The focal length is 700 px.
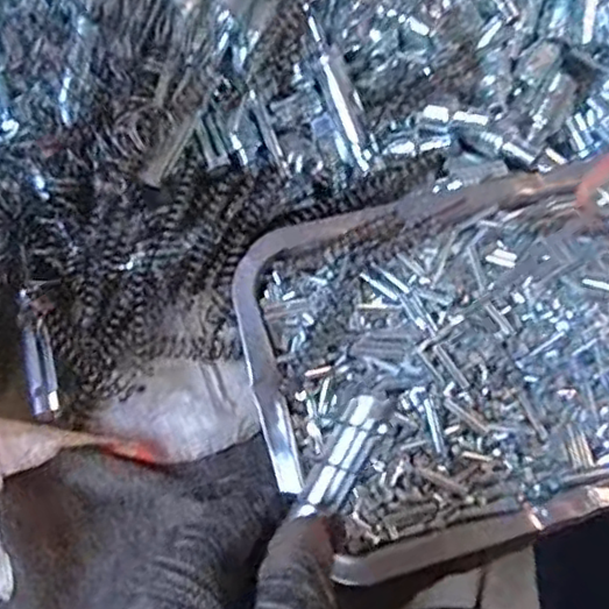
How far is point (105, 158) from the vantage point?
39.4cm

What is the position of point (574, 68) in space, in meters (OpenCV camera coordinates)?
(0.176, -0.155, 0.455)

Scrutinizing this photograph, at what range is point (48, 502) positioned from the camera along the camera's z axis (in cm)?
35.1

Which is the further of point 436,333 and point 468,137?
point 468,137

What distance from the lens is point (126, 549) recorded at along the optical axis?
0.362 metres

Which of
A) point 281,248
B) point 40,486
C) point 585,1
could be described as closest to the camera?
point 40,486

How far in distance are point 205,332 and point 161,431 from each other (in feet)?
0.194

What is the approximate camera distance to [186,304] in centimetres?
39.2

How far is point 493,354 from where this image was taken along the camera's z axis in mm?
383

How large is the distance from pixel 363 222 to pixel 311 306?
0.056 metres

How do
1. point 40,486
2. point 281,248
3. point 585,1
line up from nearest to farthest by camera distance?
point 40,486 < point 281,248 < point 585,1

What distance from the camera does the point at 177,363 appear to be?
391 millimetres

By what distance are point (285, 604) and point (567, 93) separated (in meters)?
0.332

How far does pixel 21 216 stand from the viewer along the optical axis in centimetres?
38.8

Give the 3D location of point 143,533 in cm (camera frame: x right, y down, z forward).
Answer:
(-8.4, 11.9, 36.5)

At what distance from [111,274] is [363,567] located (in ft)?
0.671

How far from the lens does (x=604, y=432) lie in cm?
36.0

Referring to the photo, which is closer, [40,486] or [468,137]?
[40,486]

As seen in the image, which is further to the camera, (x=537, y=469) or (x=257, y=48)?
(x=257, y=48)

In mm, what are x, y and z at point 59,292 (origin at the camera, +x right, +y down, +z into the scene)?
(-135, -7, 382)

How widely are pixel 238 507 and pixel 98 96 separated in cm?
25.2

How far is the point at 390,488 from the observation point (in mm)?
357

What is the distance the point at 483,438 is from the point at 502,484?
25 mm
